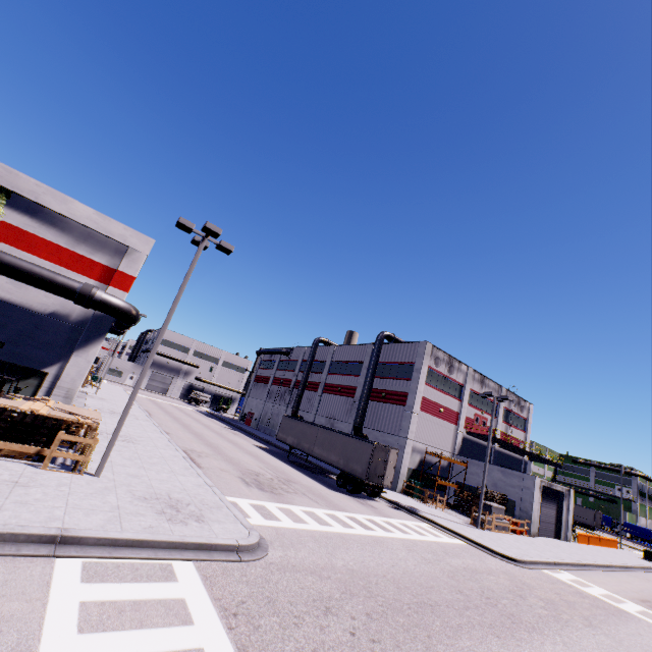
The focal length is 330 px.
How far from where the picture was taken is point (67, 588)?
5.96 metres

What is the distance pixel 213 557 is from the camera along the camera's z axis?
851 centimetres

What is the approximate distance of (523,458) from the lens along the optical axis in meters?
44.3

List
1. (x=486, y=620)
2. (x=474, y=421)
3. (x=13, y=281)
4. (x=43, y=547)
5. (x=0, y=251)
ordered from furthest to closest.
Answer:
(x=474, y=421), (x=13, y=281), (x=0, y=251), (x=486, y=620), (x=43, y=547)

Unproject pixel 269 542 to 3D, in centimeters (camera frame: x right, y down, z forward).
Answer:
(-187, 715, 1077)

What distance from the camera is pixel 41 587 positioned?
580 centimetres

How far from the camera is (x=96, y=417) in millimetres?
12367

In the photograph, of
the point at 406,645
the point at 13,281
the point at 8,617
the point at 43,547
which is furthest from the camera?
the point at 13,281

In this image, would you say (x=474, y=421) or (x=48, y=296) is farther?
(x=474, y=421)

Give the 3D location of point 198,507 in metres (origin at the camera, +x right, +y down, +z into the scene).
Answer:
(-4.37, 6.21, 11.14)

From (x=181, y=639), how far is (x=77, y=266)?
17598 millimetres

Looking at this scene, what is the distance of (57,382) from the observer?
16.0 metres

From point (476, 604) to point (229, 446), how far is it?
22.8 metres

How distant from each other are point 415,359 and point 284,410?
81.1 ft

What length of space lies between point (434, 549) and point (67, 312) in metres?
21.8

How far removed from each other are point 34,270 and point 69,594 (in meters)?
14.5

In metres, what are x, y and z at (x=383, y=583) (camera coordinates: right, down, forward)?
(1.82, 8.12, 10.29)

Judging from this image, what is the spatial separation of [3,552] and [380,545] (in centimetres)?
1256

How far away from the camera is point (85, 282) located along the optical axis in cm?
1606

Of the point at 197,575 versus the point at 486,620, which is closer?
the point at 197,575

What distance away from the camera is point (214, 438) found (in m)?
31.2

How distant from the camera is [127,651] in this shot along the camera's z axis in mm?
5023

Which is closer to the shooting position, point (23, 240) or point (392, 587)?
point (392, 587)
